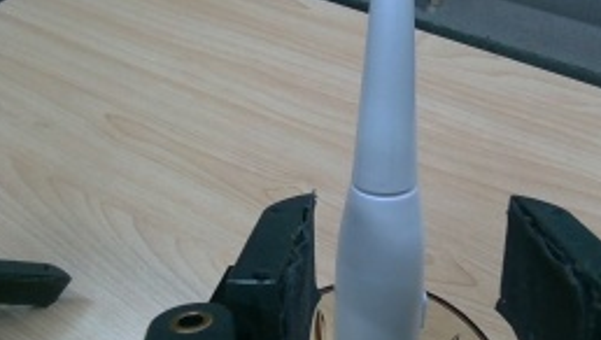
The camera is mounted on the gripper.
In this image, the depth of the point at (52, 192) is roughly 31 cm.
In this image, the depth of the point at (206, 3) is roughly 42 cm.
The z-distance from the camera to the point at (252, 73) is 37 cm.
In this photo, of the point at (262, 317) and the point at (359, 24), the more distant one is the point at (359, 24).
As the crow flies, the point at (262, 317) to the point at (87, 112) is 31 cm.
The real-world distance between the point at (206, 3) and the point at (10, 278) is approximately 26 cm.
